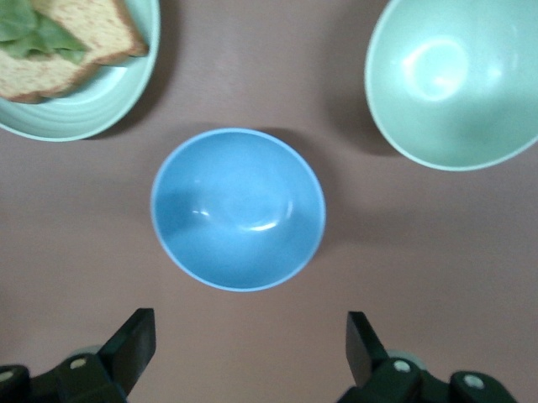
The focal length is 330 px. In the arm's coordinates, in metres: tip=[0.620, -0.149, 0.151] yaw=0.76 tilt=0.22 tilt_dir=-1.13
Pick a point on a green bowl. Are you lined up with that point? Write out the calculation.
Green bowl: pixel (450, 69)
Spot straight below the gripper: (271, 226)
Offset right in the image: about 0.142 m
Offset up in the image: about 0.132 m
Image right, in the arm's axes = (cos(yaw), sin(yaw)) = (cos(0.76), sin(0.76)) = (0.725, 0.689)
Image up, in the arm's axes = (-sin(yaw), cos(yaw)) = (-0.689, 0.725)
Move = offset right * image right + offset up * image up = 0.142 * (0.725, 0.689) + 0.132 * (-0.689, 0.725) = (0.012, 0.194) m
New position = tip + move = (0.620, -0.149) + (0.012, 0.194) = (0.632, 0.045) m
Length of the move = sqrt(0.012^2 + 0.194^2) = 0.194 m
Lined up (within 0.02 m)? 0.194 >= 0.02, so no
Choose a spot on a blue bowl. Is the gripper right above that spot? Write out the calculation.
Blue bowl: pixel (238, 203)
Spot straight below the gripper: (271, 226)
Offset right in the image: about -0.030 m
Offset up in the image: about 0.020 m
Image right, in the arm's axes = (cos(yaw), sin(yaw)) = (cos(0.76), sin(0.76)) = (0.725, 0.689)
Image up, in the arm's axes = (-sin(yaw), cos(yaw)) = (-0.689, 0.725)
Move = offset right * image right + offset up * image up = -0.030 * (0.725, 0.689) + 0.020 * (-0.689, 0.725) = (-0.036, -0.006) m
New position = tip + move = (0.620, -0.149) + (-0.036, -0.006) = (0.584, -0.155) m
Length of the move = sqrt((-0.036)^2 + (-0.006)^2) = 0.036 m
Lined up (within 0.02 m)? 0.036 >= 0.02, so no
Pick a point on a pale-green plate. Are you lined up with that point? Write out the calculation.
Pale-green plate: pixel (79, 115)
Spot straight below the gripper: (271, 226)
Offset right in the image: about -0.166 m
Offset up in the image: about 0.103 m
Image right, in the arm's axes = (cos(yaw), sin(yaw)) = (cos(0.76), sin(0.76)) = (0.725, 0.689)
Image up, in the arm's axes = (-sin(yaw), cos(yaw)) = (-0.689, 0.725)
Move = offset right * image right + offset up * image up = -0.166 * (0.725, 0.689) + 0.103 * (-0.689, 0.725) = (-0.191, -0.040) m
New position = tip + move = (0.620, -0.149) + (-0.191, -0.040) = (0.429, -0.189) m
Length of the move = sqrt((-0.191)^2 + (-0.040)^2) = 0.195 m
Lined up (within 0.02 m)? 0.195 >= 0.02, so no
